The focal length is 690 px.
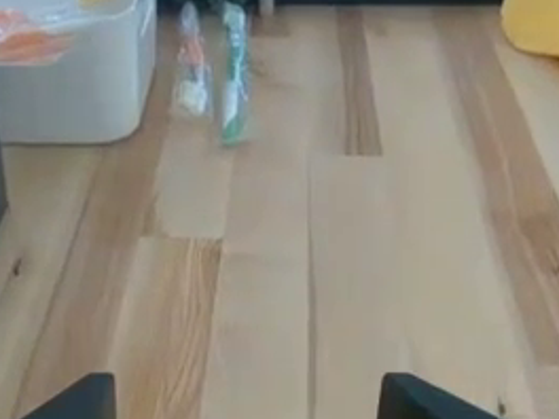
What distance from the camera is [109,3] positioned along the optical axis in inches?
18.41

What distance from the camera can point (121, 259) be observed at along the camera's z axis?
34.1cm

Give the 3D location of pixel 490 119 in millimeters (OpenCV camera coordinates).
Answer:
(129, -54, 453)

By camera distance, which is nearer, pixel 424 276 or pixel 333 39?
pixel 424 276

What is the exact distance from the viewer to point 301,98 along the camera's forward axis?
18.49 inches

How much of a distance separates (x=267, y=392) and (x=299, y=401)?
0.53 inches

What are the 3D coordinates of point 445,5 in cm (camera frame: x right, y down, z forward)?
(13.0, -16.1, 58.6)

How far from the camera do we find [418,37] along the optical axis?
0.541 meters

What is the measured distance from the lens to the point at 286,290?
32.8 cm

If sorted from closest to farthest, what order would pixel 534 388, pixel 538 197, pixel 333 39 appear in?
pixel 534 388 < pixel 538 197 < pixel 333 39

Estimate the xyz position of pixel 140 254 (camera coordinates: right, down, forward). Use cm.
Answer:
(-7.1, 2.3, 34.4)

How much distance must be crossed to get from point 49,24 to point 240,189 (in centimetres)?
16.0

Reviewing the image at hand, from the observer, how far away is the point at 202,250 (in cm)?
34.9

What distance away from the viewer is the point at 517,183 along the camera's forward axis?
0.401 meters

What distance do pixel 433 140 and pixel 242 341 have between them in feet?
0.643

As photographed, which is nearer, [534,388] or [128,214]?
[534,388]

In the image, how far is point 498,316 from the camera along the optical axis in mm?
320

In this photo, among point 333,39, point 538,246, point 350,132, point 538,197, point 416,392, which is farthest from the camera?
point 333,39

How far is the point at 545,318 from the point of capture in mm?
320

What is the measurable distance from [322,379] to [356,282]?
0.062 meters

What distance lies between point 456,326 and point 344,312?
1.96 inches

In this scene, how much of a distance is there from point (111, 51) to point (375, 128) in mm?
167

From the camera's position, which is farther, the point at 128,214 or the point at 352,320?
the point at 128,214
